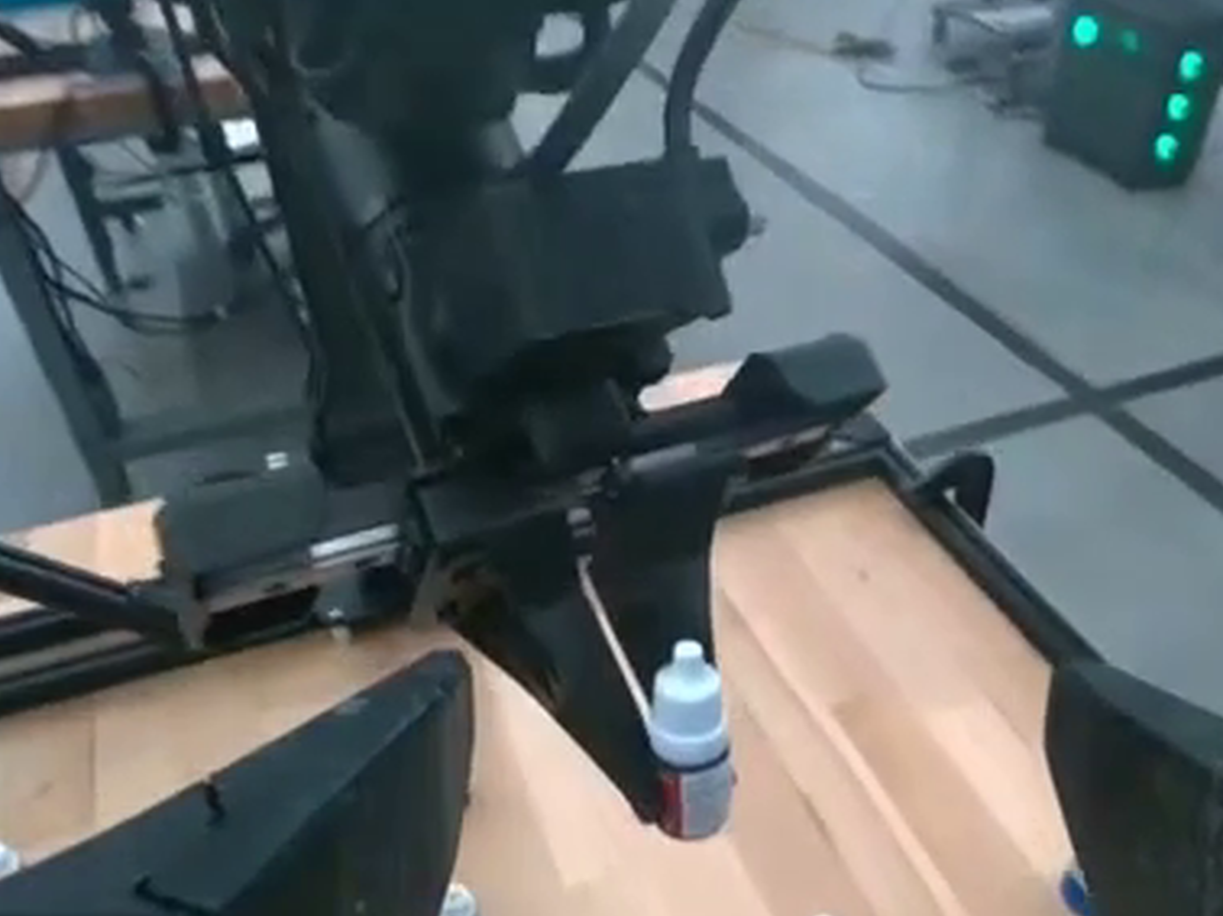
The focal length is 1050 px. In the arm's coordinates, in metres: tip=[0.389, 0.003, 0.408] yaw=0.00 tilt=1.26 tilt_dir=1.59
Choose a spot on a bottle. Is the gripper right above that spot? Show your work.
Bottle: at (687, 710)
Spot straight below the gripper: below the picture
Offset right in the picture: about -0.011 m
Offset up in the picture: about 0.081 m
Picture right, in the arm's axes = (cos(yaw), sin(yaw)) = (cos(0.00), sin(0.00)) = (1.000, 0.000)
Picture up, in the arm's axes = (-sin(yaw), cos(yaw)) = (0.000, 1.000)
Move = offset right * picture right + offset up * picture up = -0.011 * (1.000, 0.000) + 0.081 * (0.000, 1.000) = (-0.011, 0.081) m
Target = tip + move = (0.389, 0.003) + (-0.011, 0.081) = (0.378, 0.084) m
Length of the move = sqrt((-0.011)^2 + 0.081^2) = 0.082 m
Lined up (within 0.02 m)? 0.082 >= 0.02, so no
